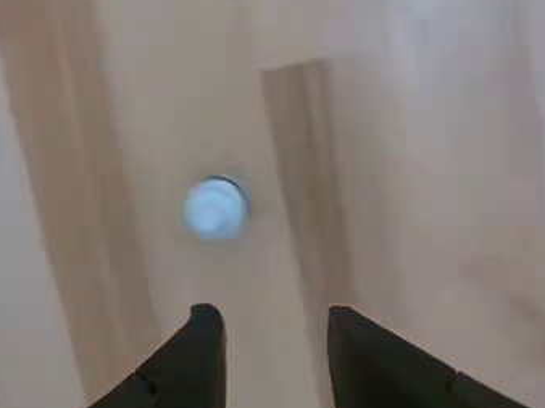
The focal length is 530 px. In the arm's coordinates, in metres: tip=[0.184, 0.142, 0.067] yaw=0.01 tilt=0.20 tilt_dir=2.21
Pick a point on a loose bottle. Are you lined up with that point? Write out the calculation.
Loose bottle: pixel (216, 210)
Spot straight below the gripper: (283, 242)
Error right in the picture ≈ -0.019 m
Error up in the picture ≈ 0.017 m
Picture right, in the arm's axes = (cos(yaw), sin(yaw)) = (cos(0.01), sin(0.01)) = (1.000, 0.010)
Picture up, in the arm's axes = (-sin(yaw), cos(yaw)) = (-0.010, 1.000)
Move = error right × picture right + error up × picture up = -0.019 × (1.000, 0.010) + 0.017 × (-0.010, 1.000) = (-0.019, 0.017) m
Goal = tip + move = (0.184, 0.142) + (-0.019, 0.017) = (0.165, 0.159) m
Length of the move = √((-0.019)² + 0.017²) = 0.025 m
Lined up (within 0.02 m)? 0.025 ≥ 0.02, so no
